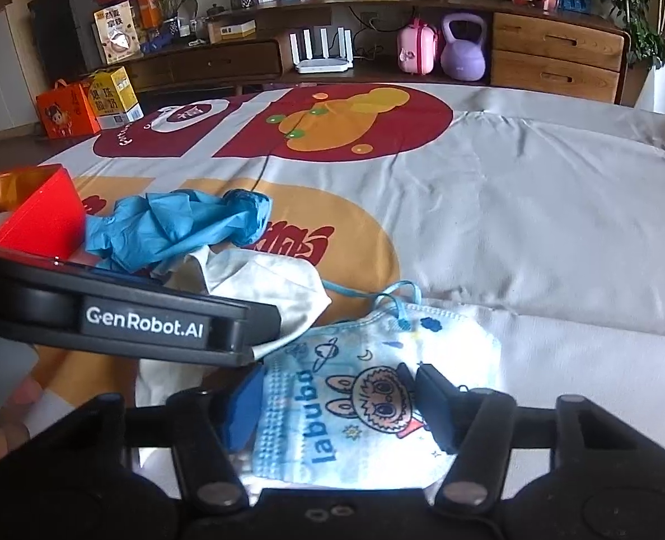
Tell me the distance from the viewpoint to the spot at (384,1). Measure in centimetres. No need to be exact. Around 136cm.
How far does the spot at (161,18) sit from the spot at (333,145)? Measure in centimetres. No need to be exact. Around 215cm.
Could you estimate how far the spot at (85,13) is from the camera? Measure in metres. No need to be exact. About 1.66m from the camera.
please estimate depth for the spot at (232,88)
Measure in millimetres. Depth: 1750mm.
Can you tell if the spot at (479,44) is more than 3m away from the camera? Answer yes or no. no
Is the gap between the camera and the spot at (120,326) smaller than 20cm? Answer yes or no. yes
